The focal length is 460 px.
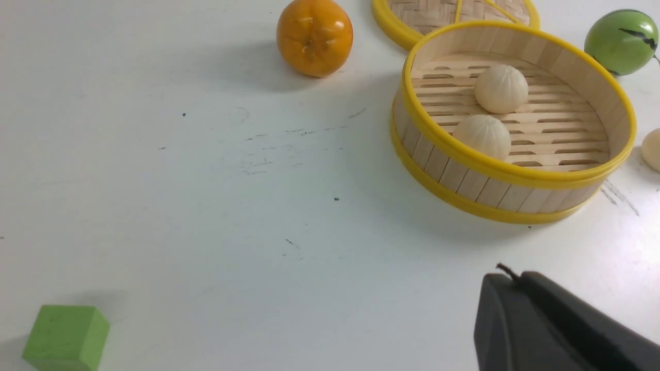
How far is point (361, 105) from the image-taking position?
0.497 metres

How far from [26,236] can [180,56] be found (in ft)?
0.809

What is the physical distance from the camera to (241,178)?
0.418 meters

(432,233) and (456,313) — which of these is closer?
(456,313)

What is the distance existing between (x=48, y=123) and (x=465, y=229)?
0.392 meters

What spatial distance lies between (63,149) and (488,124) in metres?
0.374

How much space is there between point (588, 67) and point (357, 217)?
0.926ft

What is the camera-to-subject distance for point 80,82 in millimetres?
471

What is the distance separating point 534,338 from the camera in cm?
8.8

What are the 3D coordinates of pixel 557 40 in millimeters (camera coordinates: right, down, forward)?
(231, -155, 482)

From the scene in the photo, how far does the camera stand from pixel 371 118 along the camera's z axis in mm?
486

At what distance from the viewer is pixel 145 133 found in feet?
1.438

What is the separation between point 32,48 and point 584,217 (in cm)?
58.5

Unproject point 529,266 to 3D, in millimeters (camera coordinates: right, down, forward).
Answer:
(166, 63, 395)

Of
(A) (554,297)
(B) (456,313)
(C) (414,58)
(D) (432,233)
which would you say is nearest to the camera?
(A) (554,297)

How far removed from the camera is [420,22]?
1.832ft

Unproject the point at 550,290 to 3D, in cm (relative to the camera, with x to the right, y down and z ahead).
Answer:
(4.9, 2.2, 10.5)

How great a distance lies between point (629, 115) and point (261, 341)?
37.4cm

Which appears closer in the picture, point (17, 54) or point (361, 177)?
point (361, 177)

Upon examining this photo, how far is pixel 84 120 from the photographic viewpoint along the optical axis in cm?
44.0

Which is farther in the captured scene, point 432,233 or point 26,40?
point 26,40

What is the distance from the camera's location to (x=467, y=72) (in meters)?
0.500

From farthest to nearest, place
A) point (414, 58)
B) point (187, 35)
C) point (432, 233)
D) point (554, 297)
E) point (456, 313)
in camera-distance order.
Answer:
point (187, 35)
point (414, 58)
point (432, 233)
point (456, 313)
point (554, 297)
